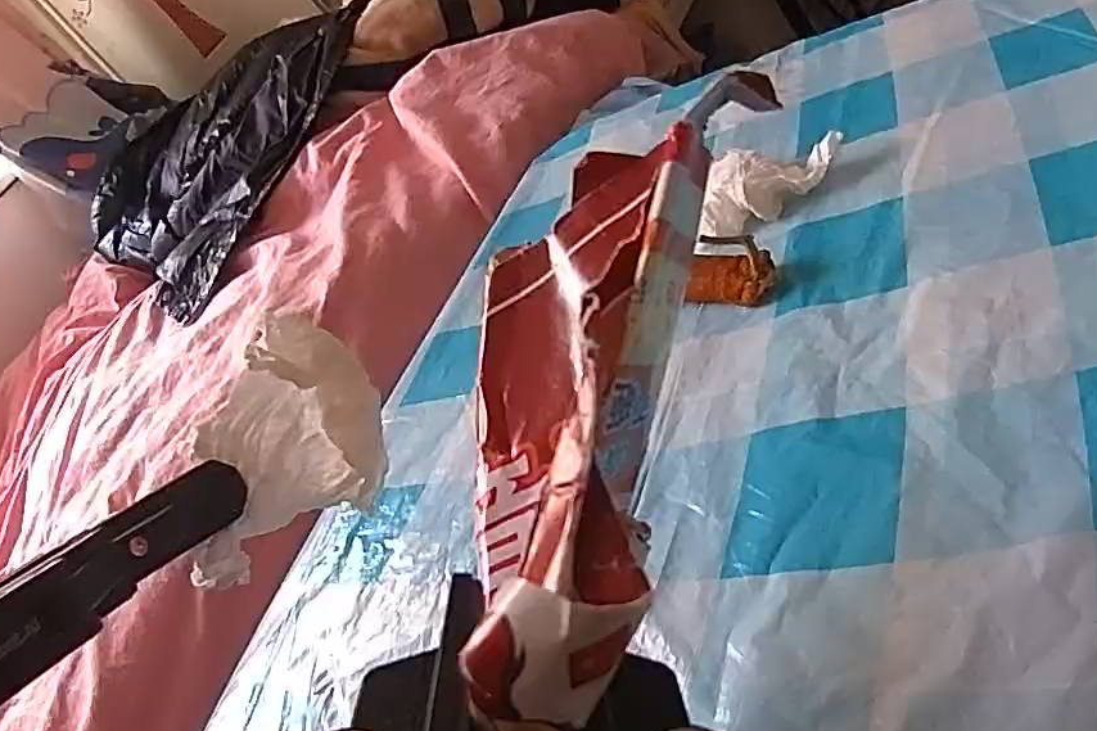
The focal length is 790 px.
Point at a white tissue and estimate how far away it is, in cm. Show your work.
Pixel: (299, 423)
Edge pixels: (195, 449), (384, 455)
Apparent span = √((384 − 195)² + (455 − 449)²) = 189 px
True span ≈ 5.7 cm
Distance from the camera = focal length × true span / apparent span = 790 × 5.7 / 189 = 23.8 cm
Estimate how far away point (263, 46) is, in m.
1.03
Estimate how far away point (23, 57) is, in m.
1.26
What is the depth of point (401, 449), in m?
0.40
